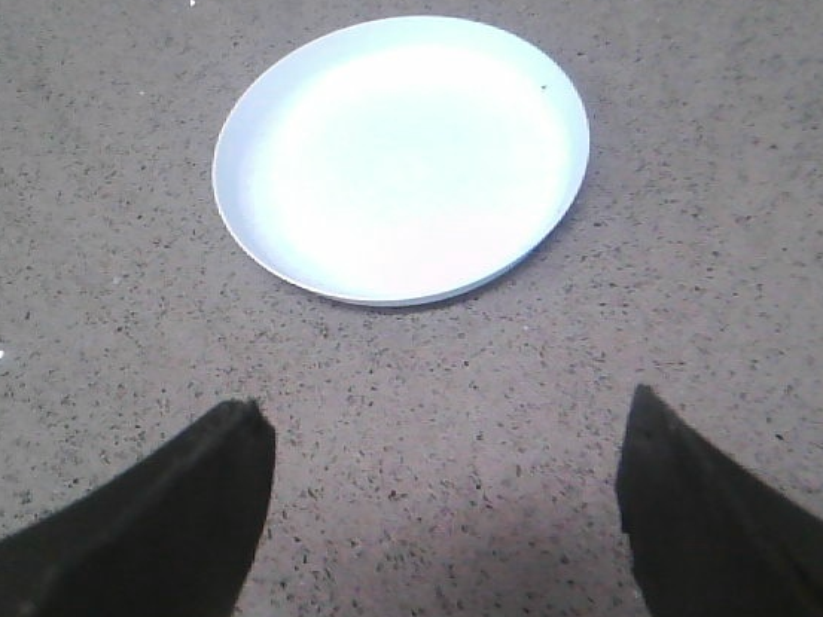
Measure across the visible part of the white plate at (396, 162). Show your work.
Actual span ≈ 18.4 cm
Opposite edges: (215, 160), (587, 160)
Span in the image = 587 - 215 = 372 px
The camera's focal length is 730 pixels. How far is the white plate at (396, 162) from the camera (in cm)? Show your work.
Distance = focal length * actual span / span in the image = 730 * 18.4 / 372 = 36.1 cm
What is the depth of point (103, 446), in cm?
31.0
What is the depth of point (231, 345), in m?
0.331
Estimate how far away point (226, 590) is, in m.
0.097
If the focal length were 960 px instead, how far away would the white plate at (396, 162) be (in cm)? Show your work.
Distance = focal length * actual span / span in the image = 960 * 18.4 / 372 = 47.5 cm
